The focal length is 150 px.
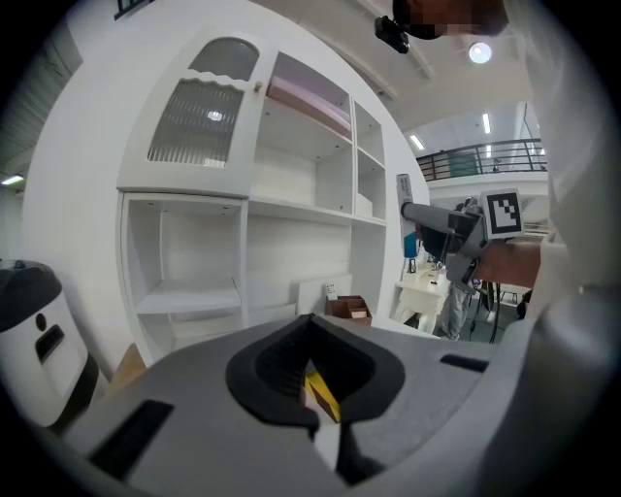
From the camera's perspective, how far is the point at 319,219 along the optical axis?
66.5cm

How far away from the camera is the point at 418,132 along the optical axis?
3217mm

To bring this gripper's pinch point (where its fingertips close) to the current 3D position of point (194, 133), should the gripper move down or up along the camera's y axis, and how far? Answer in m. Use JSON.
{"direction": "up", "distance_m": 0.303}

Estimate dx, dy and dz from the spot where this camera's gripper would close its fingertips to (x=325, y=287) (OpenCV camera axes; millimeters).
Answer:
(75, 176, 675)

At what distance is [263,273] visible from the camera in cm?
63.5

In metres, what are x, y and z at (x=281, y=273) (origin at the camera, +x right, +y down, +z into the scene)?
(-0.137, 0.129, 0.686)

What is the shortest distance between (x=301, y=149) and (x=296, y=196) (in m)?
0.222

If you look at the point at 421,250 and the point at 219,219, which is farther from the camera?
the point at 421,250

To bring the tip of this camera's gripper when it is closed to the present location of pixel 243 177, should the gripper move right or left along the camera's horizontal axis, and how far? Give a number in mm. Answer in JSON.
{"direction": "left", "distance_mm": 162}

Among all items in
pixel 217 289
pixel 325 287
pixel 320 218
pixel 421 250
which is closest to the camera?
pixel 217 289

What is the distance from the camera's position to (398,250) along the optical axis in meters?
1.331

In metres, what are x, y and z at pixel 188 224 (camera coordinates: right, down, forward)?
(-0.433, -0.077, 0.429)

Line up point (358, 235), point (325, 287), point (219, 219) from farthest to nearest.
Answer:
point (358, 235) → point (325, 287) → point (219, 219)

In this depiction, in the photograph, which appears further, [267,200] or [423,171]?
[423,171]

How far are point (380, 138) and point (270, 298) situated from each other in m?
1.085

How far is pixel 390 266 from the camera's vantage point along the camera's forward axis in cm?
126.0

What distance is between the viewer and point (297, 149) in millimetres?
589

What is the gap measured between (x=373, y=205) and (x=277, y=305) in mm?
750

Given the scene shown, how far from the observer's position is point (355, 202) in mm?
568

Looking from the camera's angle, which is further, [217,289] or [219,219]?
[219,219]

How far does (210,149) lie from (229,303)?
361 millimetres

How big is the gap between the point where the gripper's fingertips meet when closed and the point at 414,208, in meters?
0.194

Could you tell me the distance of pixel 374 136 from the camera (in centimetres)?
73.5

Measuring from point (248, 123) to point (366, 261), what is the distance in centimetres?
84.1

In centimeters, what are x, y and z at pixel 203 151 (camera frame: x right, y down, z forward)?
(-23.3, -20.6, 24.2)

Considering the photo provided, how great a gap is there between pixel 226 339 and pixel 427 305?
161.3cm

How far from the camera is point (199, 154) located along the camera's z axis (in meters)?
0.239
